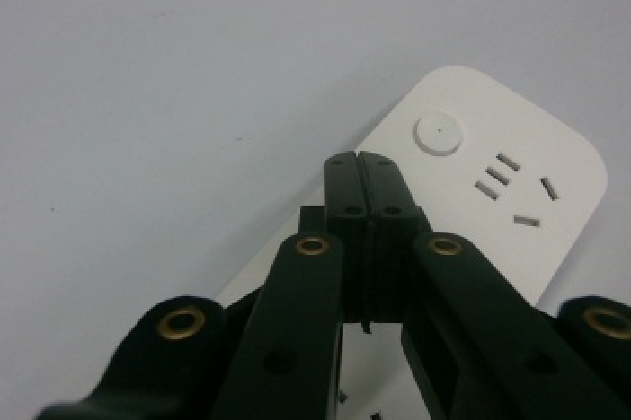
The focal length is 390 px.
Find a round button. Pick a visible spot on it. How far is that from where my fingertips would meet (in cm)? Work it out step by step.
Where the fingertips would meet: at (346, 187), depth: about 10.8 cm
Round button: at (439, 135), depth: about 12.6 cm
Forward = object depth - fingertip depth = 12.6 - 10.8 = 1.8 cm
Right of the fingertips: about 3.1 cm
Down from the fingertips: about -1.8 cm
Total distance = sqrt(forward^2 + right^2 + down^2) = sqrt(1.8^2 + 3.1^2 + (-1.8)^2) = 4.0 cm
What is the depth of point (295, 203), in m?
0.149
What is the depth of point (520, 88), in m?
0.172
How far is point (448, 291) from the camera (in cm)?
6.3
